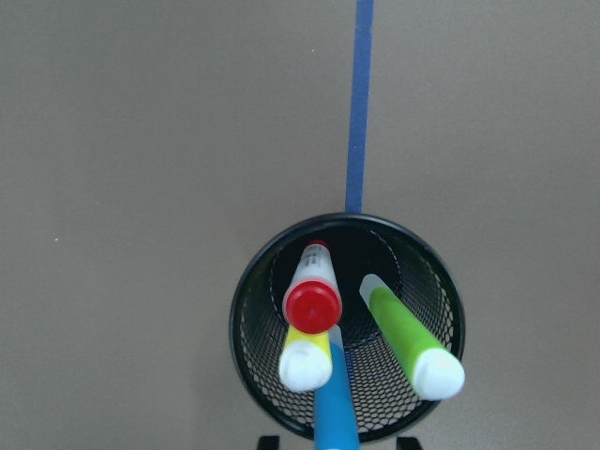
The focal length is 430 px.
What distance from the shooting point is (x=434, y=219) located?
10.17 inches

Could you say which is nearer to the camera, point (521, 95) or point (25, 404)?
point (521, 95)

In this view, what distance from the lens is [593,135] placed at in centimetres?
25.3

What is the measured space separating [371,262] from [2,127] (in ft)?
0.782

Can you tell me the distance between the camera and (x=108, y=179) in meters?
0.262

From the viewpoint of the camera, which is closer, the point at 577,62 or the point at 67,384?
the point at 577,62

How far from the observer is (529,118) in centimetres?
25.3

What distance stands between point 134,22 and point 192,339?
0.637 ft

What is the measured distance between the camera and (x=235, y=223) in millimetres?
262

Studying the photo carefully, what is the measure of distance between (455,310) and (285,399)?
0.078 meters

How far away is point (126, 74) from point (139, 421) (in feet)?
0.702

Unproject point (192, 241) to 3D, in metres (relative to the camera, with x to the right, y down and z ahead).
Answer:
(-0.065, 0.011, 0.263)

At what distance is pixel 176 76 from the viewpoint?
0.258m

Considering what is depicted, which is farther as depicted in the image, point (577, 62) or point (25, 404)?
point (25, 404)

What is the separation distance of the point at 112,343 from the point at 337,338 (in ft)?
0.476

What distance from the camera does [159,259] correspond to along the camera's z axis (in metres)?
0.264

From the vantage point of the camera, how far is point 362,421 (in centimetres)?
17.7

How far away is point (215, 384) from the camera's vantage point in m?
0.268

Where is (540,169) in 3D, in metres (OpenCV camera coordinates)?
(0.142, -0.032, 0.255)

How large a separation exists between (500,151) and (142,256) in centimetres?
22.3

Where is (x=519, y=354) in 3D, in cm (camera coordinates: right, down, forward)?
(13.3, 8.0, 26.2)
